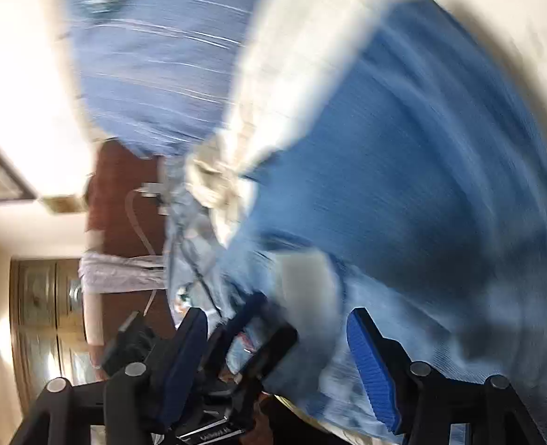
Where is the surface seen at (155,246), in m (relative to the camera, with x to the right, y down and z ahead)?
(-0.431, 0.085, 0.982)

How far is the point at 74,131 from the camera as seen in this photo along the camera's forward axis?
3.343ft

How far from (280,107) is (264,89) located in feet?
0.256

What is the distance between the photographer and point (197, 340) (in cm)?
9.8

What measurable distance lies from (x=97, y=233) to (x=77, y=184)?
2.403 ft

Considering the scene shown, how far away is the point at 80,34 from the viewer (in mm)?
405

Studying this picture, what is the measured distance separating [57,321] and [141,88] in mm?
2922

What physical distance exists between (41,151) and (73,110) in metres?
0.402

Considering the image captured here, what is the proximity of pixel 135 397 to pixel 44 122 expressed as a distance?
4.508 ft

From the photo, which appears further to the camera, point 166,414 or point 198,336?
point 198,336

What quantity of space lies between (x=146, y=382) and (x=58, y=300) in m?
3.266

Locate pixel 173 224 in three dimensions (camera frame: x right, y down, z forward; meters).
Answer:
(-0.263, 0.004, 0.724)

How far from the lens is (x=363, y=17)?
13.7 centimetres

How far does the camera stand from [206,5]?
13.63 inches

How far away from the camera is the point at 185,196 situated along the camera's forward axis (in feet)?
2.285

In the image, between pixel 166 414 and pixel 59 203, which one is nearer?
pixel 166 414

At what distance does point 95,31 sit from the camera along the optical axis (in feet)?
1.299

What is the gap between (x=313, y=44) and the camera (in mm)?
207

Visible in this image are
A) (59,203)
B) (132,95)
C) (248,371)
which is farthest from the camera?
(59,203)

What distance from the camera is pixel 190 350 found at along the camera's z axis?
0.090m

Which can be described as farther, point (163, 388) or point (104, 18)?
point (104, 18)

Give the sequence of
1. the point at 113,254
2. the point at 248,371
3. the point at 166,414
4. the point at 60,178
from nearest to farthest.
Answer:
1. the point at 166,414
2. the point at 248,371
3. the point at 113,254
4. the point at 60,178

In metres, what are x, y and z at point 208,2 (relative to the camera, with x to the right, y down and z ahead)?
(-0.099, -0.341, 0.340)
